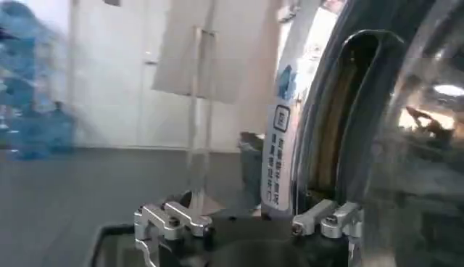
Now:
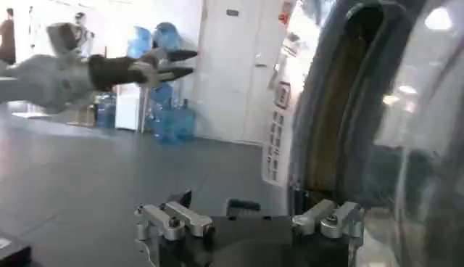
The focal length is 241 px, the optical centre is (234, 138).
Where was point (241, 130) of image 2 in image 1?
[135, 134]
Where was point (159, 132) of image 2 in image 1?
[18, 146]
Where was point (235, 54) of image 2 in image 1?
[120, 49]
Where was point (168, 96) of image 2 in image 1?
[29, 99]
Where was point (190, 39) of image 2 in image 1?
[56, 27]
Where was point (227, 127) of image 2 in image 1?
[117, 132]
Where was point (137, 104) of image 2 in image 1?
out of view
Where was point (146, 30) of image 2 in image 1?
out of view
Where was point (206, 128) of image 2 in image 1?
[90, 135]
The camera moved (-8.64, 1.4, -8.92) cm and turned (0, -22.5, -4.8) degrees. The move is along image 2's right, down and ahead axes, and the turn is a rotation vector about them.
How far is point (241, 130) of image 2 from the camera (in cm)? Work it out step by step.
Match in image 1: (135, 134)
Lens distortion: small
Without the rotation = (135, 134) rotated by (0, 22.5, 4.8) degrees = (235, 130)
Disparity in x = 235 - 241 = -6 px, too small to triangulate
Estimated depth: about 309.8 cm
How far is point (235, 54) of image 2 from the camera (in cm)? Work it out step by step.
Match in image 1: (120, 49)
Lens distortion: small
Without the rotation = (120, 49) rotated by (0, 22.5, 4.8) degrees = (229, 52)
Disparity in x = 229 - 235 = -6 px, too small to triangulate
Estimated depth: about 292.9 cm
